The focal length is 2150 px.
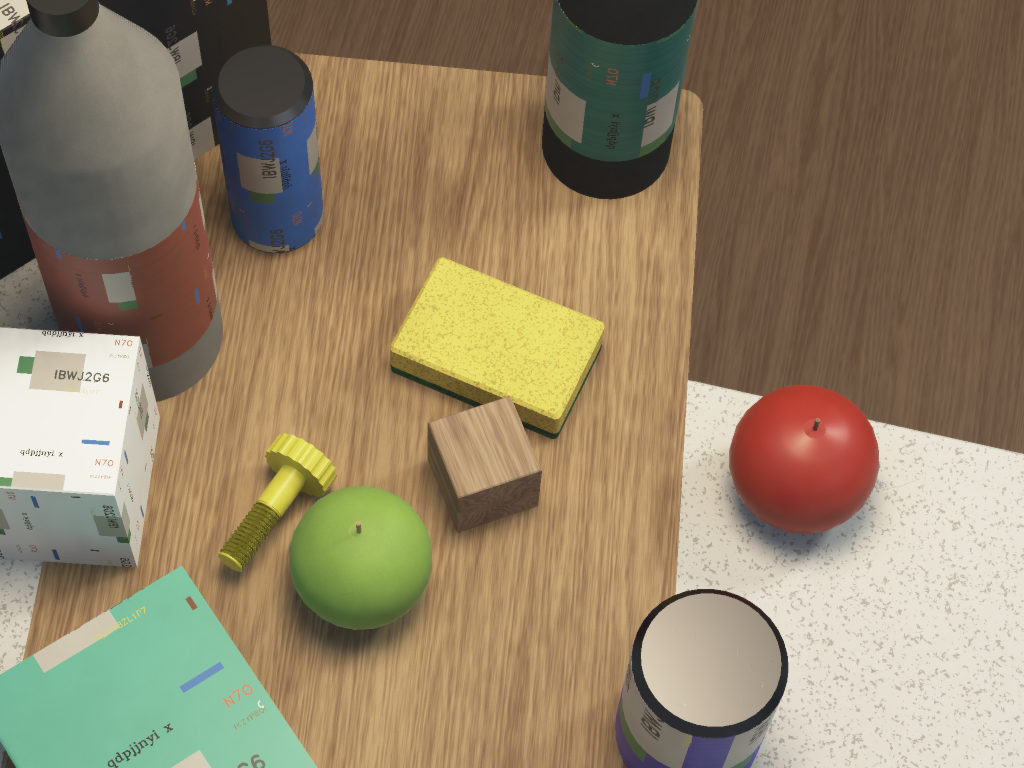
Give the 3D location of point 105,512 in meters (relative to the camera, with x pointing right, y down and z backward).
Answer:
(-0.203, 0.064, -1.073)

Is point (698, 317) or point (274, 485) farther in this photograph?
point (698, 317)

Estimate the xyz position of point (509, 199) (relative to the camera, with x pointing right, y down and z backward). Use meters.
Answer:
(-0.001, -0.107, -1.249)

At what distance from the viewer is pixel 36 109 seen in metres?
0.960

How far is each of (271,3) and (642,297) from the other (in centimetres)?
103.9

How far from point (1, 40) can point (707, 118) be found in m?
1.148

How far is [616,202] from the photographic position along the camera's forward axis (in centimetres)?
125.1

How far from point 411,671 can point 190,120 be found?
1.122ft

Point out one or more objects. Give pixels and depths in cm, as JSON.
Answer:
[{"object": "can", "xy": [269, 147], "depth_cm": 112.7}]

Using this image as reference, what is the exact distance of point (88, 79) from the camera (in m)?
0.949

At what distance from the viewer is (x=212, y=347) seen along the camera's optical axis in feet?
3.871

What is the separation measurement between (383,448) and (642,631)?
22.2cm

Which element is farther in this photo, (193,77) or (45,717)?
(193,77)

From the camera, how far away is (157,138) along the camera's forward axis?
3.225 feet

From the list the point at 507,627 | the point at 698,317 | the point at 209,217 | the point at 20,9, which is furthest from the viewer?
the point at 698,317

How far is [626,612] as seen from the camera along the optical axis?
1.134 meters

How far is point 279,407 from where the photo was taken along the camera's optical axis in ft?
3.880

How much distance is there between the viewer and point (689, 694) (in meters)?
0.999
